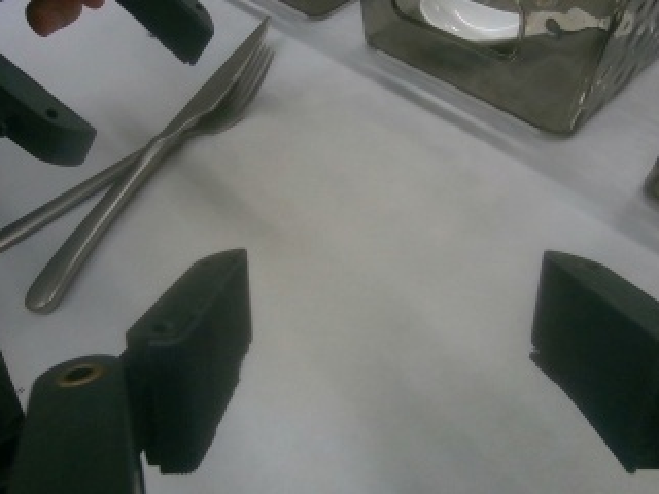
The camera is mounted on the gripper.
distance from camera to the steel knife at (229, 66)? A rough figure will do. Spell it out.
Two hundred eighty-one millimetres.

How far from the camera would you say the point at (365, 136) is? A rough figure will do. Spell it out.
Two hundred forty-five millimetres.

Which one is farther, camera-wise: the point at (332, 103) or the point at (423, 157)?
The point at (332, 103).

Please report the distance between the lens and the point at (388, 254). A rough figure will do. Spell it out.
One hundred ninety-nine millimetres.

